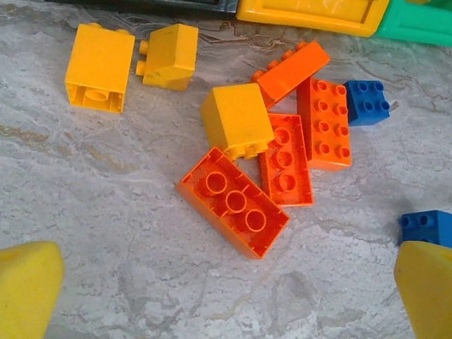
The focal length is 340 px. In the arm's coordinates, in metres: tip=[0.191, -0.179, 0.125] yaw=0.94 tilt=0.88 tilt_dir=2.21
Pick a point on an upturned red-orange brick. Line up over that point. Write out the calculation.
Upturned red-orange brick: at (233, 200)
Where the gripper would land: (163, 264)
Offset right in the picture ≈ 0.038 m
Offset up in the picture ≈ 0.036 m
Picture right, in the arm's axes = (cos(yaw), sin(yaw)) = (cos(0.94), sin(0.94)) = (0.590, 0.808)
Picture up, in the arm's axes = (-sin(yaw), cos(yaw)) = (-0.808, 0.590)
Move = offset right × picture right + offset up × picture up = 0.038 × (0.590, 0.808) + 0.036 × (-0.808, 0.590) = (-0.007, 0.052) m
New position = tip + move = (0.191, -0.179) + (-0.007, 0.052) = (0.184, -0.127) m
Length of the move = √((-0.007)² + 0.052²) = 0.052 m
Lined up to begin with (within 0.02 m)? 0.052 ≥ 0.02, so no
